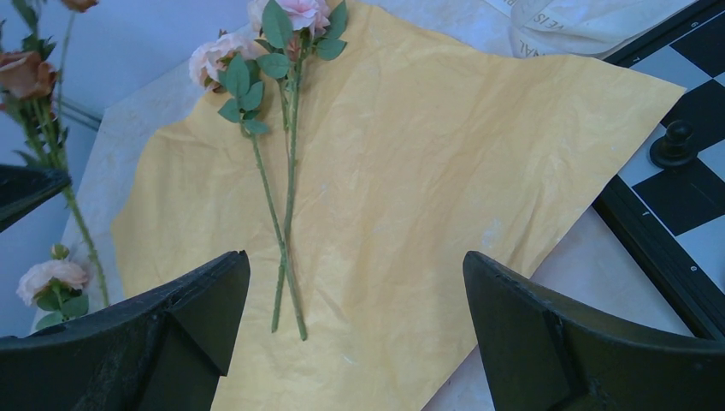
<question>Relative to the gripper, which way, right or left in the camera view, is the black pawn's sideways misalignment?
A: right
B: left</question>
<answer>A: right</answer>
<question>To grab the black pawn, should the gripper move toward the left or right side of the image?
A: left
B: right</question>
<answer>B: right</answer>
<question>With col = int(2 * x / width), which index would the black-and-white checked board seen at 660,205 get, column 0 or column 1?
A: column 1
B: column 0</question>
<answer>A: column 1</answer>
